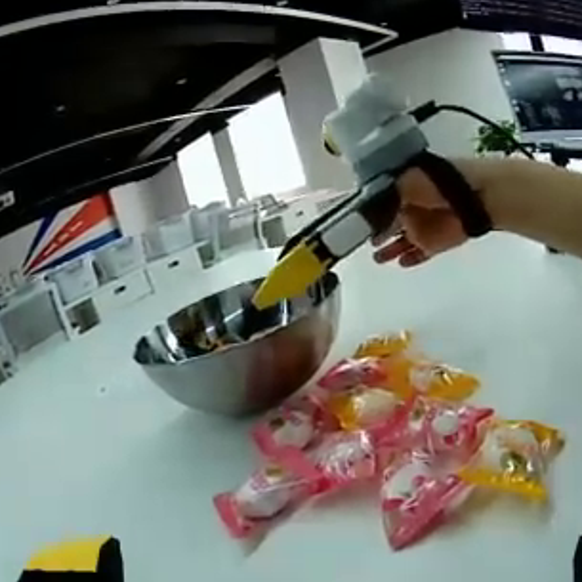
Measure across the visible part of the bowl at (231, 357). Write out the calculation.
Real span ≈ 15.4 cm
Edge pixels: (157, 382), (339, 313)
Span in pixels = √((339 - 157)² + (382 - 313)²) = 195 px
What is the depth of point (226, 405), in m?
0.303
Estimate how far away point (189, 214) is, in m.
2.506
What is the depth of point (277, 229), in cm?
293.5
